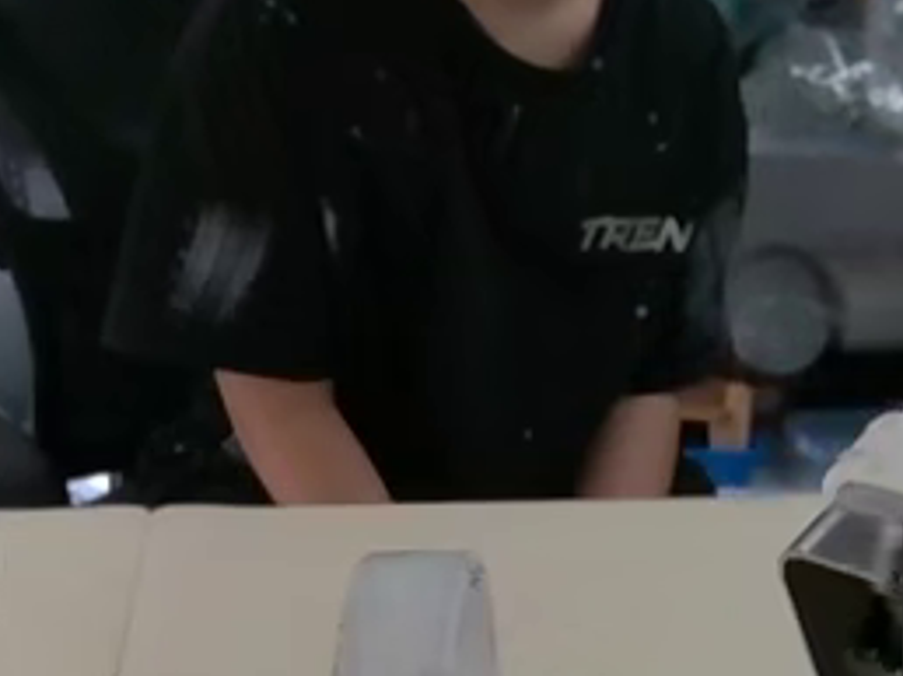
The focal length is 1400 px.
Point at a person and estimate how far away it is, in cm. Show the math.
Location: (516, 145)
Edge pixels: (176, 63), (736, 63)
Apparent span = 736 - 176 = 560 px
Actual span ≈ 36.5 cm
Depth = focal length × actual span / apparent span = 1400 × 36.5 / 560 = 91.2 cm
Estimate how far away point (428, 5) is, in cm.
84.9
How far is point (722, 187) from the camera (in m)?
0.903
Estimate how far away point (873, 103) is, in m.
1.455
